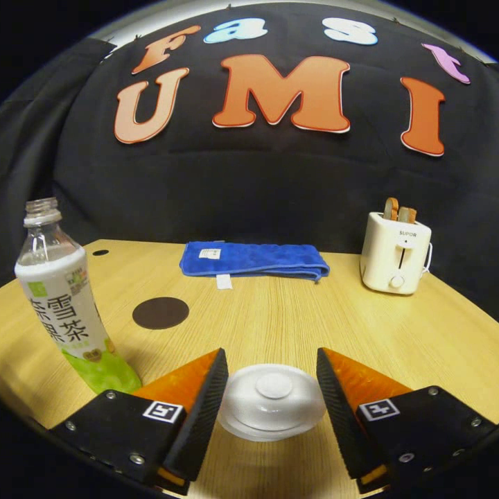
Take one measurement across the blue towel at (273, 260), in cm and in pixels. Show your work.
True span: about 38.3 cm
Edge pixels: (182, 257), (326, 263)
Apparent span = sqrt((326 - 182)^2 + (263 - 257)^2) = 144 px
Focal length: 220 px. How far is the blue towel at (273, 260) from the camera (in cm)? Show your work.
Depth = focal length * true span / apparent span = 220 * 38.3 / 144 = 58.5 cm
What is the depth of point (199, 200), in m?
0.65
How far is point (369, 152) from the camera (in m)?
0.56
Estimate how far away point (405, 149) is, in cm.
53.6
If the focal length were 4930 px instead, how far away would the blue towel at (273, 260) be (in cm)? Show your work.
Depth = focal length * true span / apparent span = 4930 * 38.3 / 144 = 1311.2 cm
